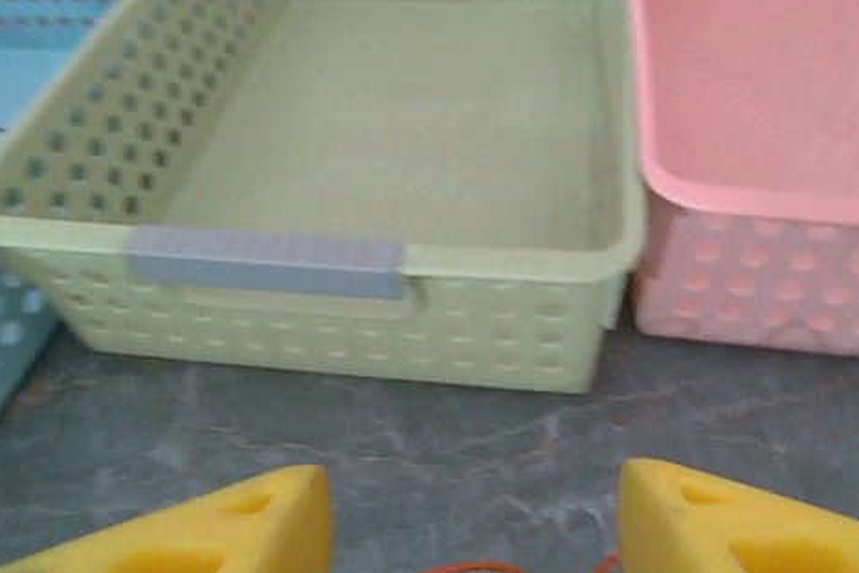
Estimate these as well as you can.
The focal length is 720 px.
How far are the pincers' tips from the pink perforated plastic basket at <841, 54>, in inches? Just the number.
14.5
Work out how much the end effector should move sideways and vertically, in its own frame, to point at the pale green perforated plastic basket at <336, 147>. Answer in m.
left by 0.064, then down by 0.048
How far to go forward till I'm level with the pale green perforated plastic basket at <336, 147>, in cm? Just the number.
26.2
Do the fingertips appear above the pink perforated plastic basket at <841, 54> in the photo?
no
